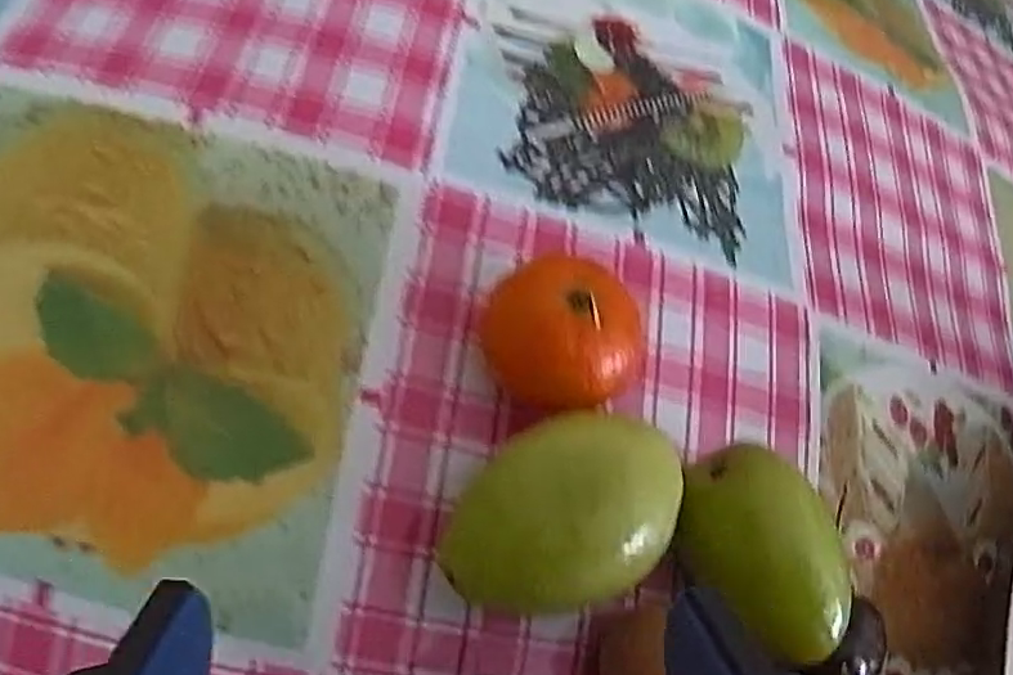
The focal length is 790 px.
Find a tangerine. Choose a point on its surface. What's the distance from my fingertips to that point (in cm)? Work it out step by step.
Where the fingertips would meet: at (430, 588), depth ≈ 13.1 cm
Tangerine: at (563, 332), depth ≈ 16.5 cm
Ahead = object depth - fingertip depth = 16.5 - 13.1 = 3.4 cm
Right of the fingertips ≈ 2.8 cm
Down from the fingertips ≈ -4.5 cm
Straight-line distance = √(ahead² + right² + down²) = √(3.4² + 2.8² + (-4.5)²) = 6.3 cm
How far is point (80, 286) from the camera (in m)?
0.166
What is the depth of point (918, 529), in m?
0.215
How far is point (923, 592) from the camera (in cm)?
20.8
